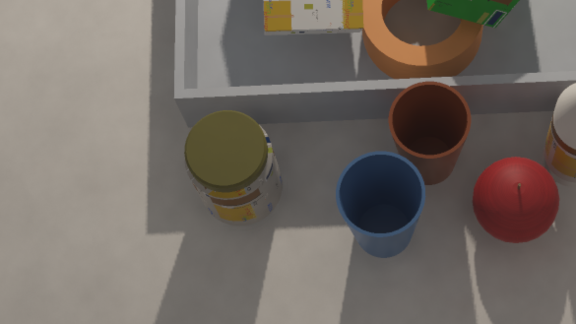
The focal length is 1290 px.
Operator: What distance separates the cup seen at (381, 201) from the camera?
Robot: 116.8 centimetres
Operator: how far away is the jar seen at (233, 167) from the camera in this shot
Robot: 108.4 centimetres
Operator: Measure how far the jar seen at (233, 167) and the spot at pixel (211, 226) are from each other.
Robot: 12.0 centimetres
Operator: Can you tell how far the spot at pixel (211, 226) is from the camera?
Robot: 118.7 centimetres
